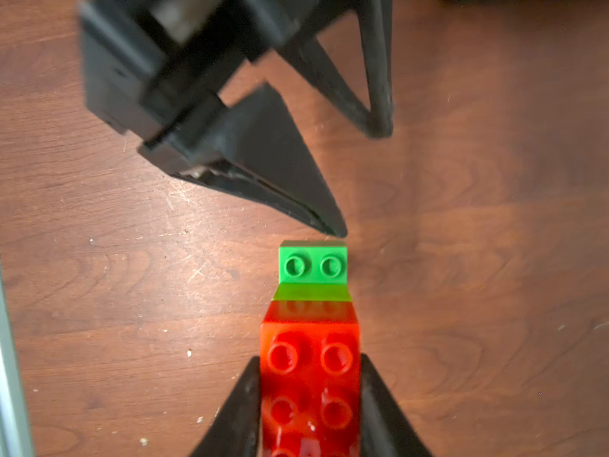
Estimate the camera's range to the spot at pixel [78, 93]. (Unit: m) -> It's 0.213m away.
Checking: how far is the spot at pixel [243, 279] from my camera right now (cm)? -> About 22.2cm.
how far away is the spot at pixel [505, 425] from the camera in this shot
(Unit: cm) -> 22.4cm or so.
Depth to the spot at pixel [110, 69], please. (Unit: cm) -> Roughly 6.6cm from the viewpoint.
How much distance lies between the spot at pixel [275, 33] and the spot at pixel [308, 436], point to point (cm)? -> 11.2cm or so.
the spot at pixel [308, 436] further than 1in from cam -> yes
